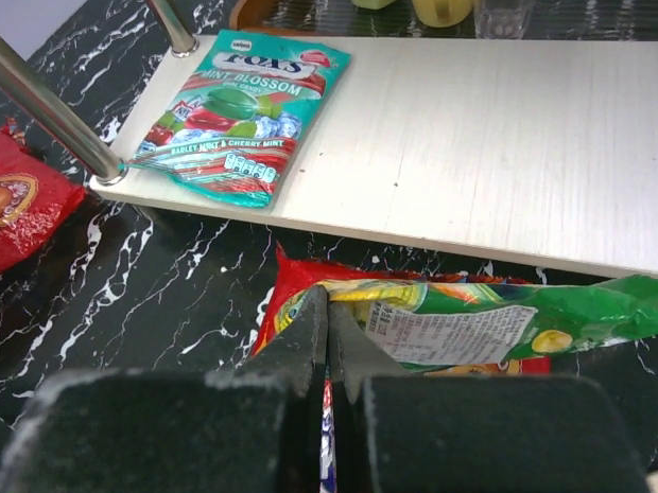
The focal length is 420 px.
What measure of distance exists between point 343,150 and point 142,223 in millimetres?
224

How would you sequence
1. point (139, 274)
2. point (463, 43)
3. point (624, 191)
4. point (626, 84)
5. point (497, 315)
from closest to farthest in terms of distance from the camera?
point (497, 315) → point (624, 191) → point (626, 84) → point (463, 43) → point (139, 274)

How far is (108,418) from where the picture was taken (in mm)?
32

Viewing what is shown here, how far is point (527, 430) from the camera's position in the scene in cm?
3.1

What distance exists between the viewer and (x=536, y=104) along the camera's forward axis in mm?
310

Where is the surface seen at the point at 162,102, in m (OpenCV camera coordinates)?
(-0.157, -0.137, 0.393)

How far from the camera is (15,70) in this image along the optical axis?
0.267 metres

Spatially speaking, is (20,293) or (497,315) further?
(20,293)

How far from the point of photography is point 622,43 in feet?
1.056

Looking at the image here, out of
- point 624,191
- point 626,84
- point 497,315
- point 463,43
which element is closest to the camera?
point 497,315

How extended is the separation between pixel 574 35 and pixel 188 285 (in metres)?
0.449

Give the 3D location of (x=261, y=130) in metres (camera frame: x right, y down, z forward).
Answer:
(-0.052, -0.089, 0.321)

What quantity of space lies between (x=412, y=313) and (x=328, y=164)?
20.7cm

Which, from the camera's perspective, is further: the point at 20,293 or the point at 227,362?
the point at 20,293

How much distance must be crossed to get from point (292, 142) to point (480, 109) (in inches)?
5.78

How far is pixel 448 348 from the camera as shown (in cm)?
15.0

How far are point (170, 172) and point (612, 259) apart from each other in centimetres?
31.1

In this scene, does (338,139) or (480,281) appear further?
(338,139)

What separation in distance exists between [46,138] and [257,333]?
391mm

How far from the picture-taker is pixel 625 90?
0.988 feet

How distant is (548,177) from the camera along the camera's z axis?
28.1 cm

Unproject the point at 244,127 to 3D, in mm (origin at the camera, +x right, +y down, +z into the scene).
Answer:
(-65, -92, 323)

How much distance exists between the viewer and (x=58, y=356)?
1.202 ft
